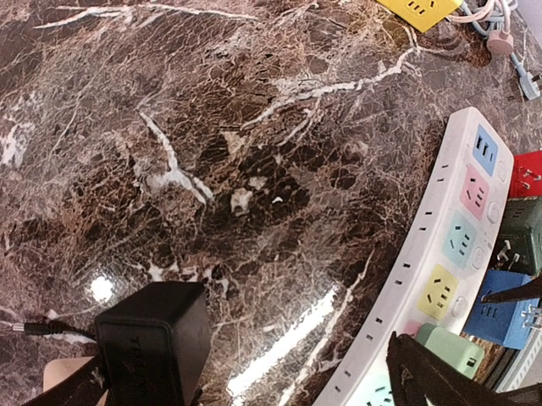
In this image, the depth of point (361, 188) is roughly 0.192 meters.
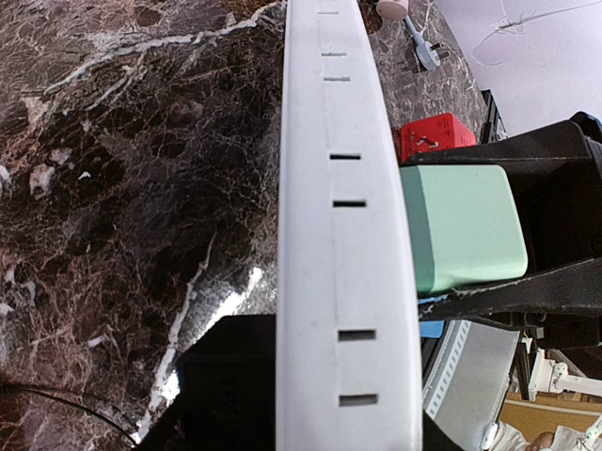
In this image, the depth of point (293, 62) is roughly 0.091 meters.
